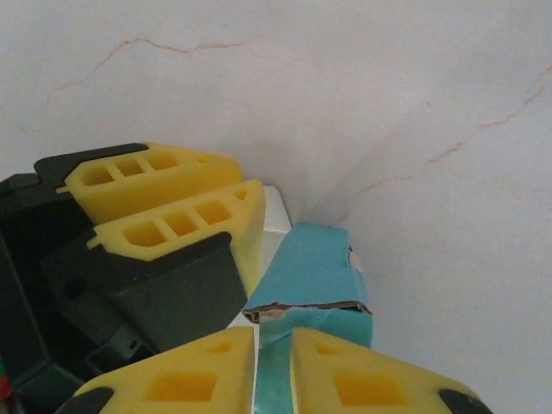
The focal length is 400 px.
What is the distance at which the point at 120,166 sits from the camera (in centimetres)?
14.0

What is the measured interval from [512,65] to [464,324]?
131 millimetres

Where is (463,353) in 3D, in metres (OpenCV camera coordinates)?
(0.099, 0.077, 0.212)

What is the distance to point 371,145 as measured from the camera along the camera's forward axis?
208 mm

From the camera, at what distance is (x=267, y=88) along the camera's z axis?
0.703 feet

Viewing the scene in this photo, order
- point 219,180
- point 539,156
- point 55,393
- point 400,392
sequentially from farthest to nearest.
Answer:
1. point 539,156
2. point 219,180
3. point 55,393
4. point 400,392

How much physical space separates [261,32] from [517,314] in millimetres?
197

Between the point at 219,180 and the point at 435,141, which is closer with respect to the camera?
the point at 219,180

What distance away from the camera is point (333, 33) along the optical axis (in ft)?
0.67

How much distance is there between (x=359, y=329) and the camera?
9.7 cm

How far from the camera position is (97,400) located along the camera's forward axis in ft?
0.20

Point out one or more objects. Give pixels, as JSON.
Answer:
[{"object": "paper box", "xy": [316, 263]}]

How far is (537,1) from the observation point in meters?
0.19

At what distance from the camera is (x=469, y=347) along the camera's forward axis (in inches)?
8.31

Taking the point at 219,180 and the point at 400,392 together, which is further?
the point at 219,180

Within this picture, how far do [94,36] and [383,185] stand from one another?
18.6 cm

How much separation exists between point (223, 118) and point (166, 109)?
35 mm

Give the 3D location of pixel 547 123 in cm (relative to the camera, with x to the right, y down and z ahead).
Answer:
(12.9, -4.0, 19.1)
